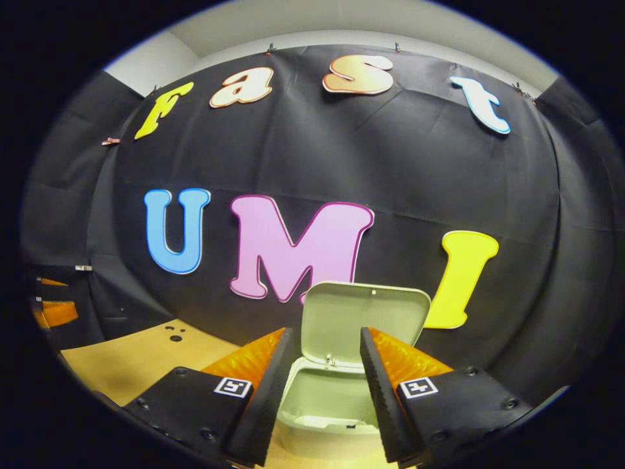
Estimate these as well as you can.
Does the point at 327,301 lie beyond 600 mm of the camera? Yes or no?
no
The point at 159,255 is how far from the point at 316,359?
The distance is about 614 mm.
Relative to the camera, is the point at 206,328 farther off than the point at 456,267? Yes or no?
yes
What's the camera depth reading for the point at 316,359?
It's 303 mm away.
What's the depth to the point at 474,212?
Roughly 368 mm.
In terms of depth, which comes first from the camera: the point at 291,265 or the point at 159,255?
Should be the point at 291,265.
